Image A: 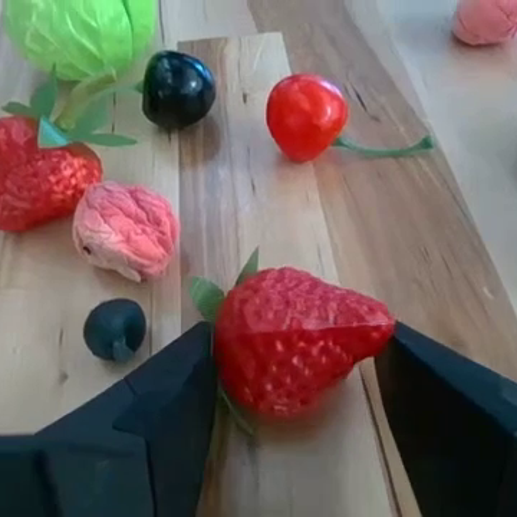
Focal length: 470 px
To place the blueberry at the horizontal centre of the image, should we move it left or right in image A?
right
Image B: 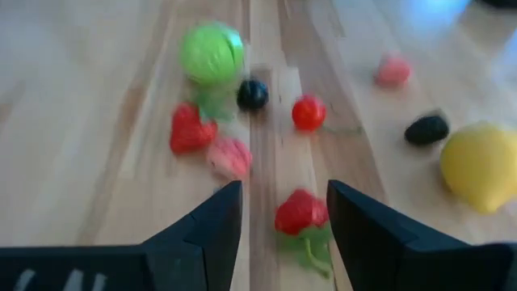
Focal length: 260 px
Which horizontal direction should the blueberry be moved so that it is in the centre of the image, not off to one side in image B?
left
